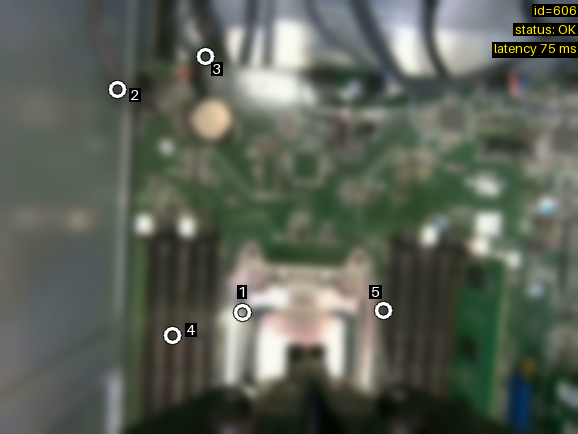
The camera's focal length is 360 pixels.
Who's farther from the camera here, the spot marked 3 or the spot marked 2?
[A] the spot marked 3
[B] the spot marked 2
A
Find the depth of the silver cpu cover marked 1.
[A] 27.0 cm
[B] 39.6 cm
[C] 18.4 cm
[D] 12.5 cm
C
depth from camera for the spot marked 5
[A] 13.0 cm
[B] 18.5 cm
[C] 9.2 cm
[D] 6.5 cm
B
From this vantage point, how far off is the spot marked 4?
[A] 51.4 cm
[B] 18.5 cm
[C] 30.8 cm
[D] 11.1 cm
B
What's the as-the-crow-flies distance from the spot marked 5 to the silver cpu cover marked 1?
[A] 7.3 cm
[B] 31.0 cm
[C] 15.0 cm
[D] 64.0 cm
A
